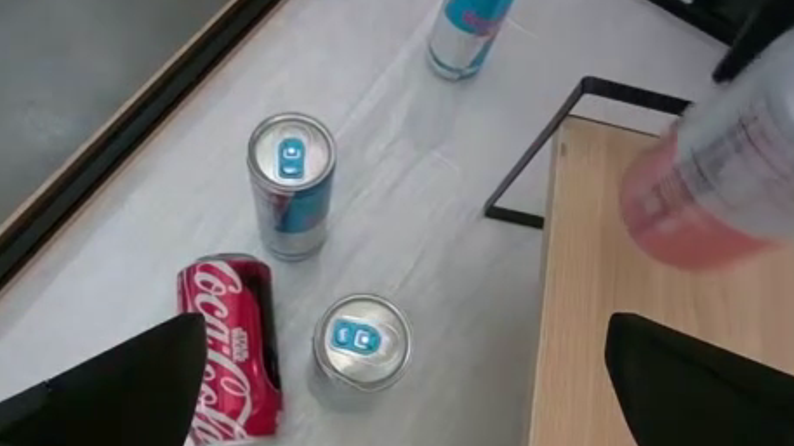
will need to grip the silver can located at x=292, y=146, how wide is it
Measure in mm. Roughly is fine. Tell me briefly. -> Looks like 46 millimetres.
